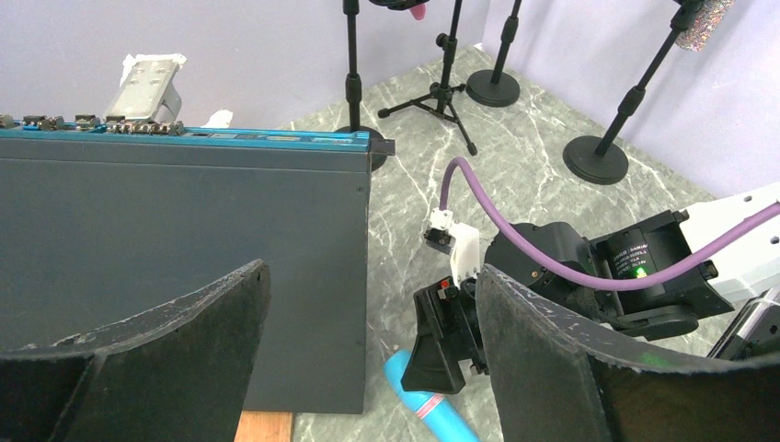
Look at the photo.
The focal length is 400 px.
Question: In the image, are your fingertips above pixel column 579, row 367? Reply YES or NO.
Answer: YES

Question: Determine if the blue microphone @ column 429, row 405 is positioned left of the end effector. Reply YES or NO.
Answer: NO

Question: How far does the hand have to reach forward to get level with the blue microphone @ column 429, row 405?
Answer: Approx. 1.4 inches

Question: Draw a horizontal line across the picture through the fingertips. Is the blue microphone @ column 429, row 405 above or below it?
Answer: Below

